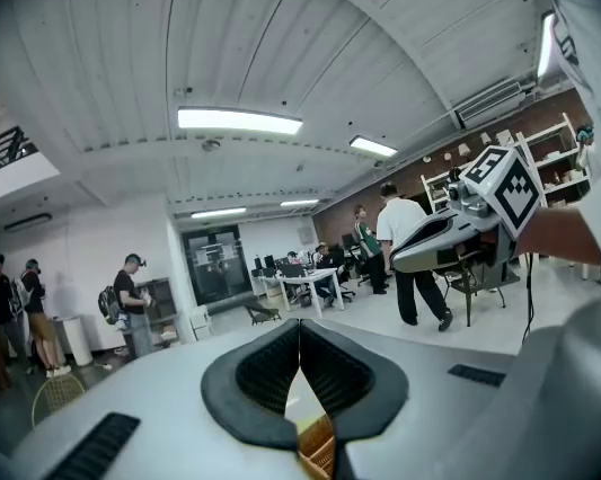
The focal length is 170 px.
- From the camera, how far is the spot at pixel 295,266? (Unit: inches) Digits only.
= 117.6
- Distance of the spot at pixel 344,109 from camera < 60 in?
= No.
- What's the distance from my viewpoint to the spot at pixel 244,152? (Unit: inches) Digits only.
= 87.4
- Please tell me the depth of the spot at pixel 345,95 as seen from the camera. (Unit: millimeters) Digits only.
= 1713
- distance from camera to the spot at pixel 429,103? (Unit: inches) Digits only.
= 75.1
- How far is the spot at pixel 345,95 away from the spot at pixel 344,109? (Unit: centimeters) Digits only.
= 28.5
